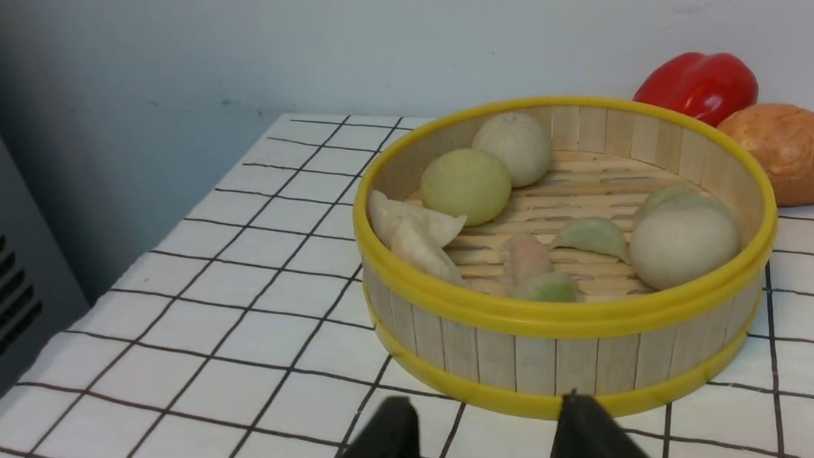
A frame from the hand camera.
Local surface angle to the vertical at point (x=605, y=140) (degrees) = 2
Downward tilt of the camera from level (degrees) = 34
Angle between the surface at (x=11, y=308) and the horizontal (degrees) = 89
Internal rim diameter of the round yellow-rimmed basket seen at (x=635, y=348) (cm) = 20.9
